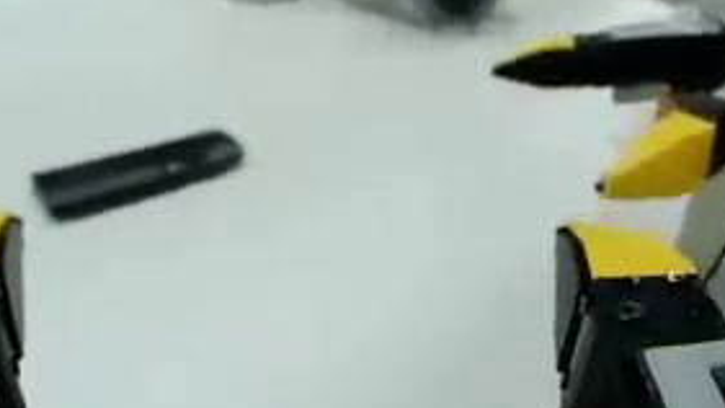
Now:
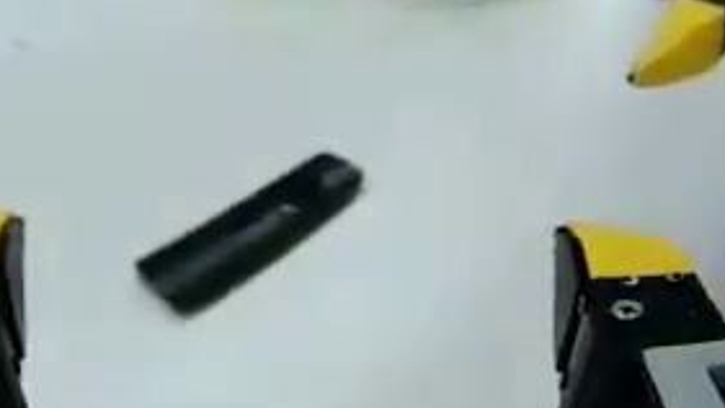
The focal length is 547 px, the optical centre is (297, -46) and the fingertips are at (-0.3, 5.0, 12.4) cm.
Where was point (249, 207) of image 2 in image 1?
[138, 158]
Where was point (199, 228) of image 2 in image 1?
[93, 163]
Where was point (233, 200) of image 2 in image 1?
[126, 149]
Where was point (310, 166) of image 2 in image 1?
[202, 139]
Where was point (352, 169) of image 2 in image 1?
[237, 147]
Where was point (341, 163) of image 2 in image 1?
[230, 142]
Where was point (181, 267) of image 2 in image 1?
[72, 188]
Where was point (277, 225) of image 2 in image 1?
[157, 177]
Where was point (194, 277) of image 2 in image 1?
[81, 198]
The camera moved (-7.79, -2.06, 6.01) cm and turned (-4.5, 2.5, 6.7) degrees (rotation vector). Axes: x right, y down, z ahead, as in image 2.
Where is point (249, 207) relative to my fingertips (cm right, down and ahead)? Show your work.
Same point in image 1: (138, 158)
Lens distortion: too large to triangulate
Estimated depth ≈ 28.3 cm
Right of the camera ≈ -2.7 cm
Down from the camera ≈ 14.2 cm
From the fingertips = (right, down, depth) - fingertips = (-2.7, 14.2, 28.3) - (-0.3, 5.0, 12.4) = (-2.4, 9.2, 15.9) cm
Is that point where the fingertips would close? no
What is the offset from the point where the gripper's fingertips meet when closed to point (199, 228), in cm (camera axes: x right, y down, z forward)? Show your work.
Same point in image 1: (93, 163)
Lens distortion: too large to triangulate
Estimated depth ≈ 26.4 cm
Right of the camera ≈ -5.2 cm
Down from the camera ≈ 14.7 cm
From the fingertips = (right, down, depth) - fingertips = (-5.2, 14.7, 26.4) - (-0.3, 5.0, 12.4) = (-4.9, 9.7, 14.0) cm
Is that point where the fingertips would close? no
